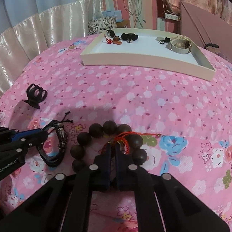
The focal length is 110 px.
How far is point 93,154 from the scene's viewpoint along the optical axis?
0.448ft

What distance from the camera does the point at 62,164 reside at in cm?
13.1

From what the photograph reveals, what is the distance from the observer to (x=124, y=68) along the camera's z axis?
229 mm

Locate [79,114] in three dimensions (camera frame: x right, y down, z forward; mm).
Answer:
(-61, -2, 175)

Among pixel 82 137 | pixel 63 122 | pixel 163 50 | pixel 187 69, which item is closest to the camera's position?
pixel 82 137

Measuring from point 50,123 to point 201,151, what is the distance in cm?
24.0

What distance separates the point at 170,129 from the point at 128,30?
39.5 centimetres

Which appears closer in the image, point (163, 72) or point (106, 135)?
point (106, 135)

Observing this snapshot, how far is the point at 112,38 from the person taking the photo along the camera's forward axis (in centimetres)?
34.5

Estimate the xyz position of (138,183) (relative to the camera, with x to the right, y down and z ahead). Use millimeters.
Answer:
(15, 44, 61)

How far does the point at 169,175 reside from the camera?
0.07 meters

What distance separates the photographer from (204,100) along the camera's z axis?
164mm

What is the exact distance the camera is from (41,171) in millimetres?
125

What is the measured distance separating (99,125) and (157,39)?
378 millimetres

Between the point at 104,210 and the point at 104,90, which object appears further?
the point at 104,90

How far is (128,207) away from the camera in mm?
94

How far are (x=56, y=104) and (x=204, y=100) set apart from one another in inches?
11.60
